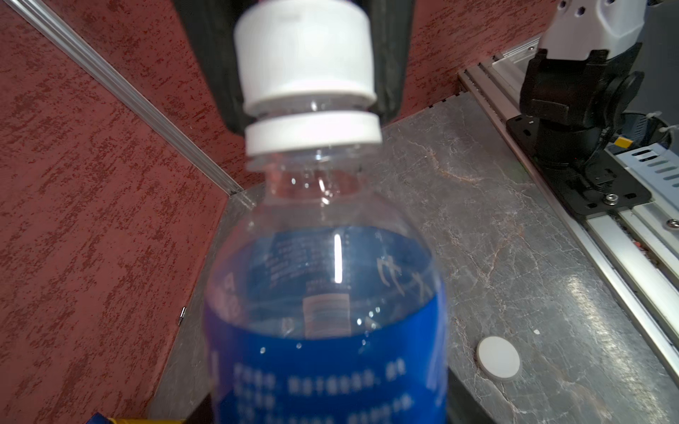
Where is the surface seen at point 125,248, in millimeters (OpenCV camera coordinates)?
(-450, 76, 507)

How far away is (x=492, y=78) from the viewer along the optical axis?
1.669 feet

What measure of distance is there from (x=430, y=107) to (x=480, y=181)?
0.24 metres

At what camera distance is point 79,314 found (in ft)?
1.37

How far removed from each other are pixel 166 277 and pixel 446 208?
2.054 ft

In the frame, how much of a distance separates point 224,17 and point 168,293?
666 mm

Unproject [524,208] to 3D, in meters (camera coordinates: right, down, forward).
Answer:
(0.263, -0.002, 0.333)

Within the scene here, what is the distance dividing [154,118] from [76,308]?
440 mm

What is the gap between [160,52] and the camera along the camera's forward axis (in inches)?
21.06

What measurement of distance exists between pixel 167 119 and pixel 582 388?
2.949 ft

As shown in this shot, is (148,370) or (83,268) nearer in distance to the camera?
(83,268)

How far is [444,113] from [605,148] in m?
0.26

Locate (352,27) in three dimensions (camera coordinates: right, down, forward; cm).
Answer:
(0.3, -3.3, 4.6)

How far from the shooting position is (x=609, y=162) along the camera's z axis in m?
0.30

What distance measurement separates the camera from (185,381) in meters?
0.44

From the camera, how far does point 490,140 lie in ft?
1.39

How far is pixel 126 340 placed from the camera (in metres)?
0.47

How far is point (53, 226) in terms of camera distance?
419 millimetres

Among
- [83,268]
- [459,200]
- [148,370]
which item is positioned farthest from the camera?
[148,370]

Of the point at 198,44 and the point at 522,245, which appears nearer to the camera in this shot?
the point at 198,44

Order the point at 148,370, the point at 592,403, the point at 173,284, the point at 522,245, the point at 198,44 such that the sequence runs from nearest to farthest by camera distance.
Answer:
the point at 198,44, the point at 592,403, the point at 522,245, the point at 148,370, the point at 173,284

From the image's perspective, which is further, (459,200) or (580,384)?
(459,200)

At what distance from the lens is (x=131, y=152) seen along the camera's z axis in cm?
57.2
